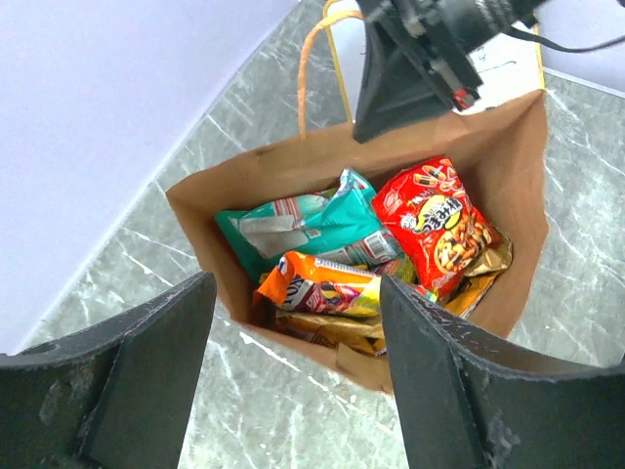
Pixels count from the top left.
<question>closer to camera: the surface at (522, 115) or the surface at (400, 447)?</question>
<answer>The surface at (522, 115).</answer>
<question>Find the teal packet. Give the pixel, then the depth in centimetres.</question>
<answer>(312, 225), 37.8 cm</answer>
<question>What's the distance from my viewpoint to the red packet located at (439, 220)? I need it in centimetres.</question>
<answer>35.2 cm.</answer>
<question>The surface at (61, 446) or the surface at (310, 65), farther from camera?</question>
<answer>The surface at (310, 65).</answer>
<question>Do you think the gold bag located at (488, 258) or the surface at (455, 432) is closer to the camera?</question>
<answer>The surface at (455, 432).</answer>
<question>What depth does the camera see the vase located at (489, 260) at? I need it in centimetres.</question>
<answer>I don't see the vase anywhere in the frame.</answer>
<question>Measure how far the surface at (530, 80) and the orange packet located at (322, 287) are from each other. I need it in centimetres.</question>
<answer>49.1 cm.</answer>
